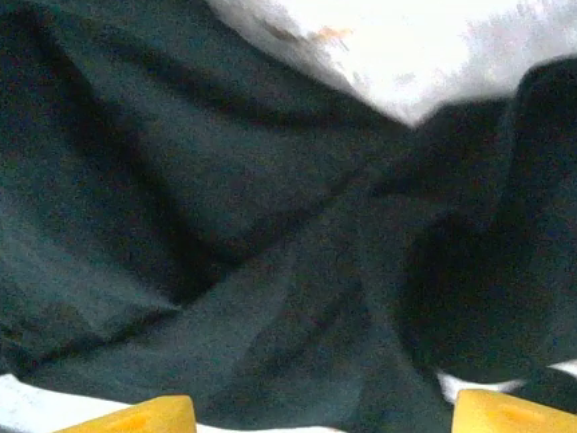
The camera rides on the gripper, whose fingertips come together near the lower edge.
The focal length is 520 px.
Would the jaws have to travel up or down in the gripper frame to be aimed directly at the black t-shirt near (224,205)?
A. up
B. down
B
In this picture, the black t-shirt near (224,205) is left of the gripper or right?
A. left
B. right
A
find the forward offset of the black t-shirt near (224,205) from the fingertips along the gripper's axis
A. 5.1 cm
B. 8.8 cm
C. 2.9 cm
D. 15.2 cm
D
